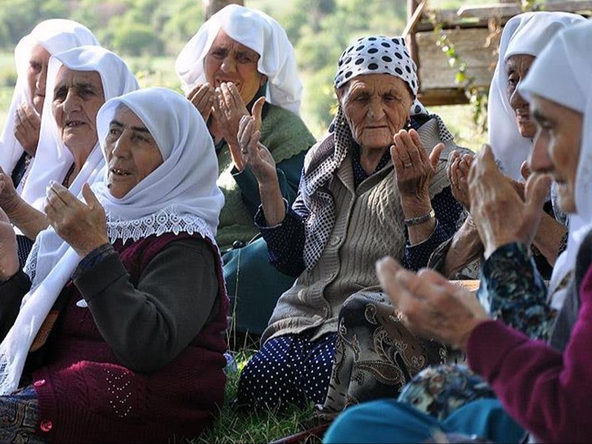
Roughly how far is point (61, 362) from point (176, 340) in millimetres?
429

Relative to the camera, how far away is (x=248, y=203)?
5608mm

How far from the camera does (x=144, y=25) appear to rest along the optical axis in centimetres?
2792

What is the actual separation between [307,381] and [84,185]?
1232 millimetres

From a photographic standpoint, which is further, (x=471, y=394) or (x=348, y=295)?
(x=348, y=295)

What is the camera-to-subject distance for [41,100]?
19.6 ft

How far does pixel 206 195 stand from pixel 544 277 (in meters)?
1.19

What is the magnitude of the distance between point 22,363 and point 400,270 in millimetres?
1839

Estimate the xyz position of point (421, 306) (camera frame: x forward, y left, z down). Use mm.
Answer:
(2499, -253, 172)

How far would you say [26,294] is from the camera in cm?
420

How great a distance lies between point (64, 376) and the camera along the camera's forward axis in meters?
3.87

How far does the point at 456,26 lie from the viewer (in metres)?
8.77

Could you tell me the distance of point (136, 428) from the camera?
3913mm

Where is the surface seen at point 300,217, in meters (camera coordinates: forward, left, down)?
(4.88, -0.02, -0.02)

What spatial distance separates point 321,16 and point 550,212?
1061 inches

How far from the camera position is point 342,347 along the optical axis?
4.17 metres

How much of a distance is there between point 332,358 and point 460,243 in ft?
2.21

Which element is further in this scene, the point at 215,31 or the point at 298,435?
the point at 215,31

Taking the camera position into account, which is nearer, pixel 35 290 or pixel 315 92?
pixel 35 290

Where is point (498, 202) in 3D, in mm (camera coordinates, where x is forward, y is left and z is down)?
(2725, -446, -42)

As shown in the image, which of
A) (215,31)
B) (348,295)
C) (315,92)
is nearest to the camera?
(348,295)

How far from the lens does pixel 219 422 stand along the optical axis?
424 centimetres

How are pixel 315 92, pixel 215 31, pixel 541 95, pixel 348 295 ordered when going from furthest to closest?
pixel 315 92, pixel 215 31, pixel 348 295, pixel 541 95
